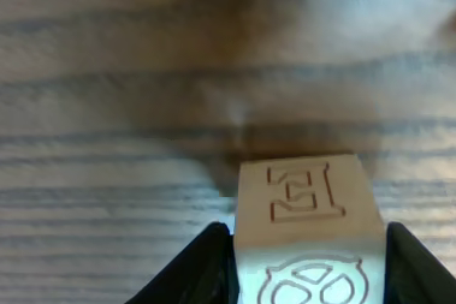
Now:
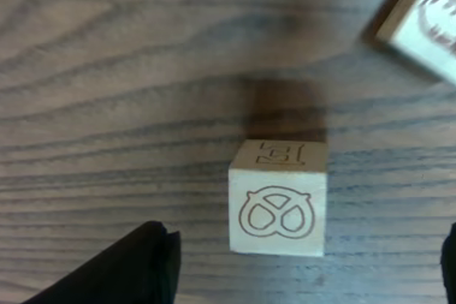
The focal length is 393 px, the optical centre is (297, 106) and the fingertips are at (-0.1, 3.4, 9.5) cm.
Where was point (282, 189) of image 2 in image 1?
[320, 258]
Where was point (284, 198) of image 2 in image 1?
[323, 270]
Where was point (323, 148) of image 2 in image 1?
[363, 179]
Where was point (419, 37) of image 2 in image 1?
out of view
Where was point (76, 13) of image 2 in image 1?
out of view
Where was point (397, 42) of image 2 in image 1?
out of view
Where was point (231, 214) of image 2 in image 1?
[246, 297]
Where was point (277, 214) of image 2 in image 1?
[314, 290]
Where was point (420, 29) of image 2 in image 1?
out of view
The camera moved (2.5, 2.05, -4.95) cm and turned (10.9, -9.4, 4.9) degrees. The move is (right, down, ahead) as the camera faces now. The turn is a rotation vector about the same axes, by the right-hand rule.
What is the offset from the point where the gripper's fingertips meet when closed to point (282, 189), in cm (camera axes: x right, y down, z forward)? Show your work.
In image 1: (320, 258)
Lens distortion: small
Corrected for the turn = (320, 258) rotated by (-10.9, 9.4, -4.9) degrees = (410, 352)
Parallax in y = 352 - 189 = 163 px
Pixels from centre = 352 - 106 = 246 px
Depth = (focal length * move down - pixels from centre * move ahead) / parallax = (393 * 2.05 - 246 * (-4.95)) / 163 = (805.65 - (-1217.7)) / 163 = 2023.35 / 163 = 12.4 cm
Right of the camera = (x - centre x) * depth / focal length = (282 - 297) * 12.4 / 393 = -0.5 cm
Down from the camera = (y - centre y) * depth / focal length = (189 - 106) * 12.4 / 393 = 2.6 cm
From the fingertips = (right, down, depth) - fingertips = (-0.5, 2.6, 12.4) - (-0.1, 3.4, 9.5) = (-0.4, -0.8, 2.9) cm
Is that point where the fingertips would close? no
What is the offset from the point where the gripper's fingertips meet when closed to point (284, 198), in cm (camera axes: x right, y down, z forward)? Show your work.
In image 1: (323, 270)
Lens distortion: small
Corrected for the turn = (323, 270) rotated by (-10.9, 9.4, -4.9) degrees = (415, 367)
Parallax in y = 367 - 198 = 169 px
Pixels from centre = 367 - 106 = 261 px
Depth = (focal length * move down - pixels from centre * move ahead) / parallax = (393 * 2.05 - 261 * (-4.95)) / 169 = (805.65 - (-1291.95)) / 169 = 2097.6 / 169 = 12.4 cm
Right of the camera = (x - centre x) * depth / focal length = (284 - 297) * 12.4 / 393 = -0.4 cm
Down from the camera = (y - centre y) * depth / focal length = (198 - 106) * 12.4 / 393 = 2.9 cm
From the fingertips = (right, down, depth) - fingertips = (-0.4, 2.9, 12.4) - (-0.1, 3.4, 9.5) = (-0.3, -0.5, 2.9) cm
Is that point where the fingertips would close? no
